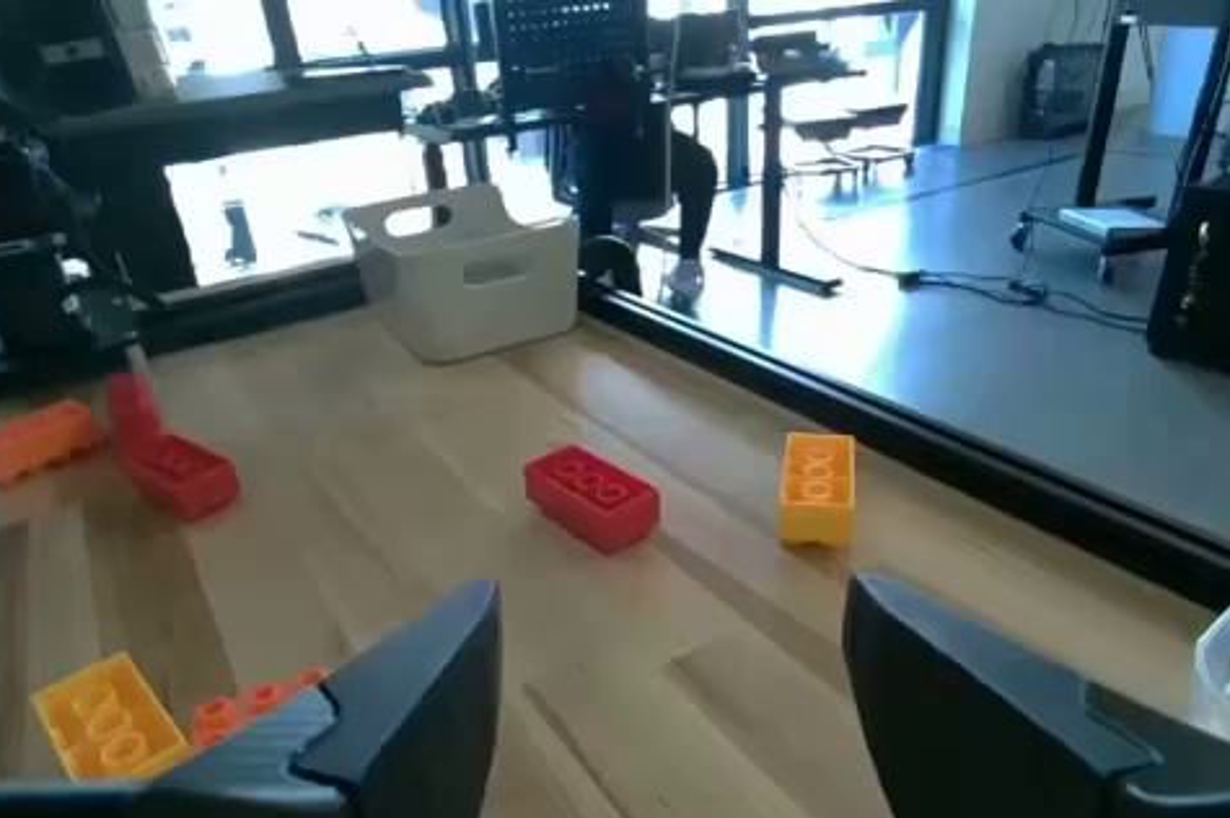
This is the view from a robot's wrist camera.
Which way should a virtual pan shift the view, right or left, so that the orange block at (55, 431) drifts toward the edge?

right

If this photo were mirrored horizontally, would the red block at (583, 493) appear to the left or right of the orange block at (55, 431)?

left

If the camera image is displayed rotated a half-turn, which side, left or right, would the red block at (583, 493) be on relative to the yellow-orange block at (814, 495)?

right

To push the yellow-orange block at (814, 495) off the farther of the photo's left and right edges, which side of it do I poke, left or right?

right

